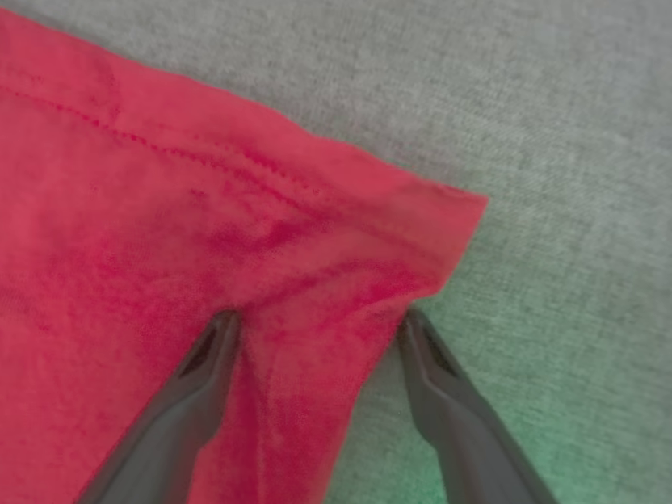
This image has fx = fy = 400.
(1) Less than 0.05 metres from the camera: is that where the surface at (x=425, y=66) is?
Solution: No.
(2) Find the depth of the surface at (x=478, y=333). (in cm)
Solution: 10.5 centimetres.
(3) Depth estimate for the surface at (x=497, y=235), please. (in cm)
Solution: 10.6 centimetres.
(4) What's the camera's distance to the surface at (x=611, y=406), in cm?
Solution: 10.5 centimetres.
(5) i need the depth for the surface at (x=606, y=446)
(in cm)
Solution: 10.5 centimetres.
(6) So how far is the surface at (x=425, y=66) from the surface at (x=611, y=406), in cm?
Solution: 10.0 centimetres.
